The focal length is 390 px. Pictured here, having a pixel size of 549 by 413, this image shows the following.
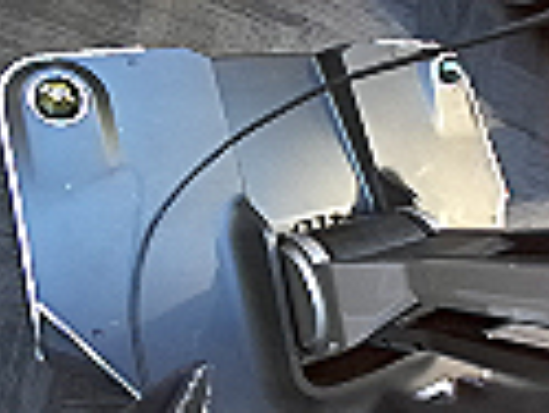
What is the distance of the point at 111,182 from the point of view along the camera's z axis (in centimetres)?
38.7

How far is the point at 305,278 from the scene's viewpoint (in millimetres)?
376

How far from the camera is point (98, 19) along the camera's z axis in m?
0.69

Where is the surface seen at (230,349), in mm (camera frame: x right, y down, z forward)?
(-47, 152, 414)

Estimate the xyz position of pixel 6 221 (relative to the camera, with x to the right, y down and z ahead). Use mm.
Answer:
(-413, 24, 588)

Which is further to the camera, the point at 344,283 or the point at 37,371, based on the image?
the point at 37,371

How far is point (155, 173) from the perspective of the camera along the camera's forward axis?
40.8 centimetres

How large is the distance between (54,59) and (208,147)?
0.18m

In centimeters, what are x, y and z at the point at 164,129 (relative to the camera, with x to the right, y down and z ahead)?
(-11.9, -8.3, 42.6)

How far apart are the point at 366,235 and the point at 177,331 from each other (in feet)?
0.71

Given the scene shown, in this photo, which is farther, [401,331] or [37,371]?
[37,371]

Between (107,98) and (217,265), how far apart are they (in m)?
0.21

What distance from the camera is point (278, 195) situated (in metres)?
0.50

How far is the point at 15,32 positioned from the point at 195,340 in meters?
0.59

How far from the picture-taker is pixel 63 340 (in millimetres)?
356

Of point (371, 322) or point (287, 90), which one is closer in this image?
point (371, 322)

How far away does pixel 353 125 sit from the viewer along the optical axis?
55.7 centimetres

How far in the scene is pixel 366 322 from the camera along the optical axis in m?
0.34

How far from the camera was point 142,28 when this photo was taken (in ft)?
2.38

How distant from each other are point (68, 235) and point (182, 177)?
12.6cm

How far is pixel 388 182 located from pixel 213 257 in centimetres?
26.2
